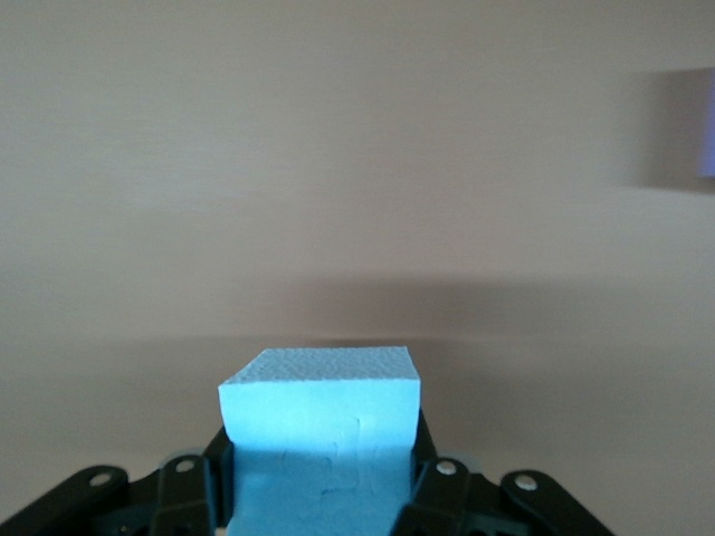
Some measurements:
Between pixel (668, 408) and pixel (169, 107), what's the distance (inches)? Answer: 13.1 in
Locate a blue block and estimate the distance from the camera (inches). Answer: (321, 429), 5.0 in
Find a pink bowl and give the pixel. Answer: The camera can't see the pink bowl from here.
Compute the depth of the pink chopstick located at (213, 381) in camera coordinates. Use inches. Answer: I can't see the pink chopstick here.
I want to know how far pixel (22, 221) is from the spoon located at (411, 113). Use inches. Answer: I can't spot any spoon.
